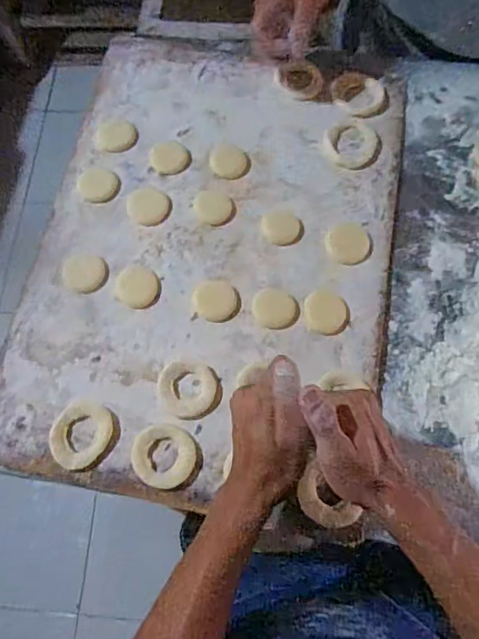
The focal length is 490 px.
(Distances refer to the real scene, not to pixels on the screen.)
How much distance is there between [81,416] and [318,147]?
44.0cm

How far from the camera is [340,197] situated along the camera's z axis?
24.02 inches

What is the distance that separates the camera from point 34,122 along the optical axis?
0.622 m

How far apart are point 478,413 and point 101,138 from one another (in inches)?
21.91

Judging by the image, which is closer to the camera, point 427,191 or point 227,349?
point 227,349

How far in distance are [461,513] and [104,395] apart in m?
0.380

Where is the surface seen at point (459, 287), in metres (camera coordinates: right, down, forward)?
(0.257, -0.038, 0.586)

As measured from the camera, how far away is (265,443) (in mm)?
393

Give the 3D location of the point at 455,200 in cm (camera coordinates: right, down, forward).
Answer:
(27.2, -15.0, 62.6)

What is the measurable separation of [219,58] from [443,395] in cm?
53.3

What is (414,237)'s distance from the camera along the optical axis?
605mm

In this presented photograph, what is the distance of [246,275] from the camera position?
0.575 metres

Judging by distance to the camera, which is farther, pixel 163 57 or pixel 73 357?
pixel 163 57

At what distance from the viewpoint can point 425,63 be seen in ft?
2.307

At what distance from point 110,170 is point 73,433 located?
32.7cm

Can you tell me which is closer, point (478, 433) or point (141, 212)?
point (478, 433)

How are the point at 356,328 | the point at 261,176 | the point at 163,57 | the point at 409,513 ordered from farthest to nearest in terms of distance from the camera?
1. the point at 163,57
2. the point at 261,176
3. the point at 356,328
4. the point at 409,513

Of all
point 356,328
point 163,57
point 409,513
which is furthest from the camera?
point 163,57

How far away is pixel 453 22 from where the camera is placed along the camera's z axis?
0.676 meters

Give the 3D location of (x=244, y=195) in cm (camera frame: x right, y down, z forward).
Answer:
(0.6, -15.4, 60.8)

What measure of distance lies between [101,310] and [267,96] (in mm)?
368

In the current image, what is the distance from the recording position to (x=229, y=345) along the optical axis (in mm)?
549

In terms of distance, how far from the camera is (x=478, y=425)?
0.526 metres
